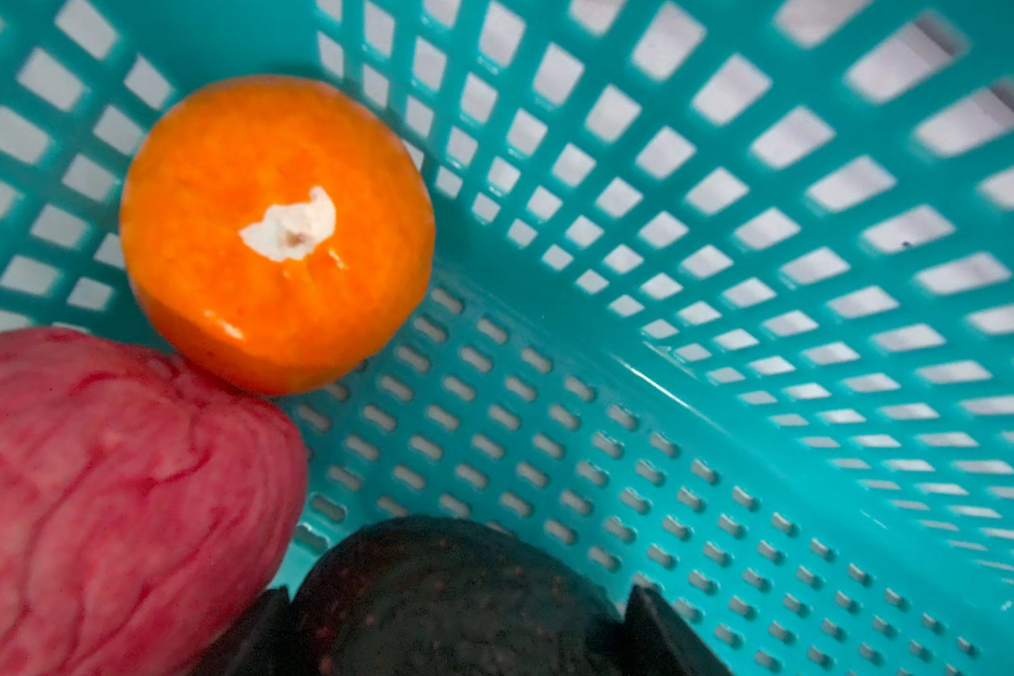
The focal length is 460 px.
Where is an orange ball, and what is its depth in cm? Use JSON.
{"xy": [276, 232], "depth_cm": 8.5}
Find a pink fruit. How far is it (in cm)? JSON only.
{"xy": [47, 542], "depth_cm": 6.5}
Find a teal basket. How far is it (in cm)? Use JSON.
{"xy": [737, 239], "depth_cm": 8.2}
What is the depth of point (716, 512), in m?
0.14
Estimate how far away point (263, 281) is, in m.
0.09
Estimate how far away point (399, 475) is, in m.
0.13
